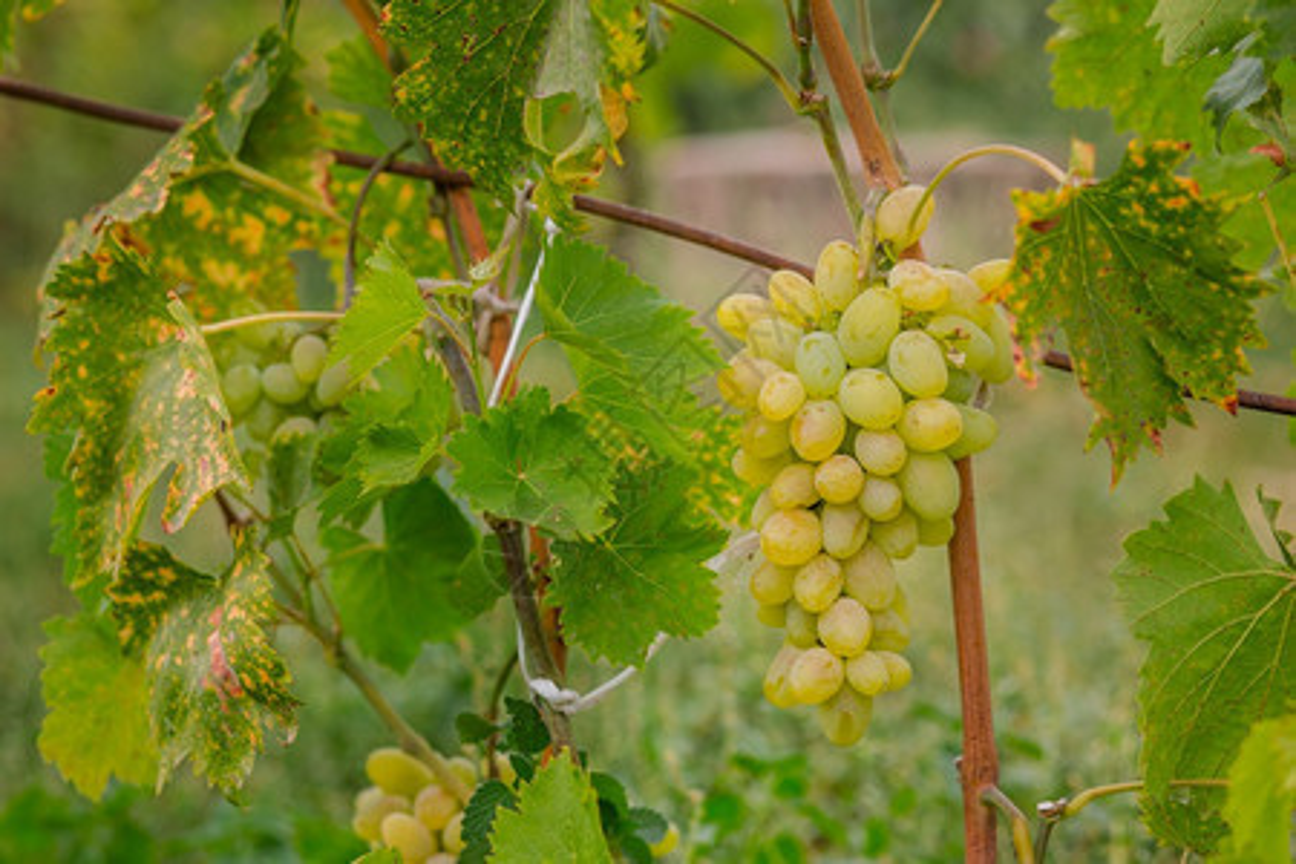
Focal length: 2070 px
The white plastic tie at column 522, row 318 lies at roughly 880 mm from the camera.
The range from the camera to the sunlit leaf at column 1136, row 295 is 816 mm.
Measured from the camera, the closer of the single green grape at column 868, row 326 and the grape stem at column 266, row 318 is the single green grape.
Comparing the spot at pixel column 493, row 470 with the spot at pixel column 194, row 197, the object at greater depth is the spot at pixel column 194, row 197.
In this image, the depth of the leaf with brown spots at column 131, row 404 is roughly 911 mm.
